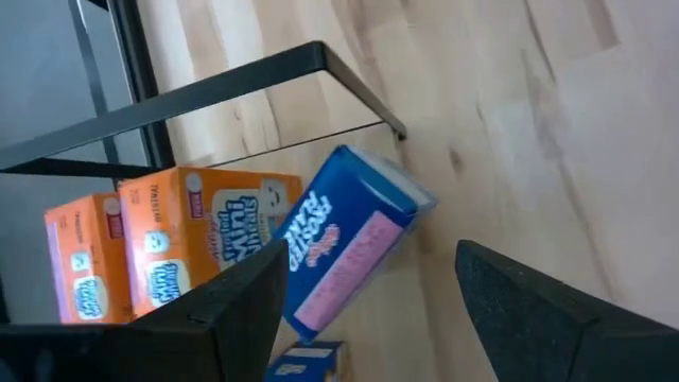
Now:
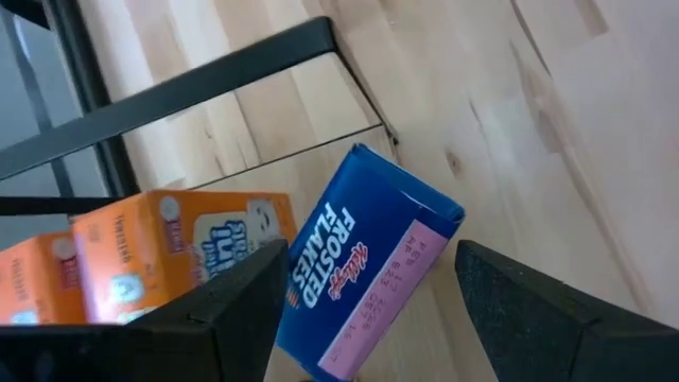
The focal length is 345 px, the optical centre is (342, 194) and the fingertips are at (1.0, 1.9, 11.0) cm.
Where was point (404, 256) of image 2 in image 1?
[366, 238]
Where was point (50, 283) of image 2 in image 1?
[100, 233]
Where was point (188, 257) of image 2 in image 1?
[206, 223]
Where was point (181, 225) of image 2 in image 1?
[202, 197]
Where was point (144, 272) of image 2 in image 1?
[171, 231]
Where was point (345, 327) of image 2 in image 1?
[316, 288]
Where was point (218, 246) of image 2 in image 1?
[231, 216]
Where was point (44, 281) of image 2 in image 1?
[96, 231]
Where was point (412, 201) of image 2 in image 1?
[376, 195]
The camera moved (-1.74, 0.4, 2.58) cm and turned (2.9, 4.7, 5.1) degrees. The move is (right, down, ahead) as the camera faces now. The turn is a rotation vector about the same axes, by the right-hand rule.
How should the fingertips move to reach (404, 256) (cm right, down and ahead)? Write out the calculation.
Match in image 1: (366, 238)
Lens distortion: small
With the camera's turn undone = (366, 238) rotated by (-2.9, -4.7, -5.1) degrees = (342, 255)
Shift in x = 342 - 404 = -62 px
Pixels from centre = 342 - 342 = 0 px
Depth = (focal length * move right - pixels from centre * move ahead) / shift = (345 * (-1.74) - 0 * 2.58) / (-62) = (-600.3 - 0) / (-62) = -600.3 / (-62) = 9.7 cm
Right of the camera = (x - centre x) * depth / focal length = (404 - 342) * 9.7 / 345 = 1.7 cm
Down from the camera = (y - centre y) * depth / focal length = (256 - 194) * 9.7 / 345 = 1.7 cm
Offset = (right, down, depth) - fingertips = (1.7, 1.7, 9.7) - (1.0, 1.9, 11.0) = (0.7, -0.2, -1.3) cm
Between the fingers? yes
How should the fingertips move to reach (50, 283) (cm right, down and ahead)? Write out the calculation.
Match in image 1: (100, 233)
Lens distortion: small
With the camera's turn undone = (100, 233) rotated by (-2.9, -4.7, -5.1) degrees = (58, 278)
Shift in x = 58 - 50 = 8 px, too small to triangulate
Depth: about 14.3 cm
Right of the camera: about -12.3 cm
Down from the camera: about 3.8 cm
Offset = (right, down, depth) - fingertips = (-12.3, 3.8, 14.3) - (1.0, 1.9, 11.0) = (-13.3, 1.9, 3.3) cm
Between the fingers? no
